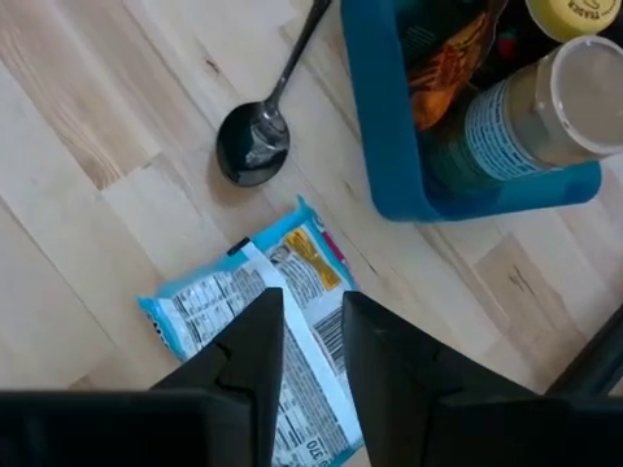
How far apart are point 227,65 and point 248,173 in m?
0.09

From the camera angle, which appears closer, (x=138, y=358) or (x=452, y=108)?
(x=138, y=358)

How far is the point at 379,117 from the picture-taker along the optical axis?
10.42 inches

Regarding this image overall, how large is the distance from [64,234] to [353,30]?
0.22 meters

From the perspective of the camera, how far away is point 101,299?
0.23 metres

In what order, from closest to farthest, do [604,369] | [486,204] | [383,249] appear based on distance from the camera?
[486,204] → [383,249] → [604,369]

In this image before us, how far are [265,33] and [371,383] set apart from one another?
26.0 centimetres

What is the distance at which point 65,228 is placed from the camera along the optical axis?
0.23 m

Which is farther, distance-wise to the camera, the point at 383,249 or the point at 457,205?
the point at 383,249

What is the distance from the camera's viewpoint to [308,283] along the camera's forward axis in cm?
23.2

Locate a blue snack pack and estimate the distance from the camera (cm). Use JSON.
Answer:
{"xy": [216, 301], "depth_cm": 21.9}

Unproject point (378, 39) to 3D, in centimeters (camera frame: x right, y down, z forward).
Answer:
(3.8, -11.3, 24.9)

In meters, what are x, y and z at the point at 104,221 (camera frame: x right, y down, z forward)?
(-0.120, -0.007, 0.235)

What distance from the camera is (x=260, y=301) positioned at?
0.09m

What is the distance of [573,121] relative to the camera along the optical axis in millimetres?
205

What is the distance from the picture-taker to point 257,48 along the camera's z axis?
0.911 ft

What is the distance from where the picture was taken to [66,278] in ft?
0.74

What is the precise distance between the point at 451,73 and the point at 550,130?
0.06 m
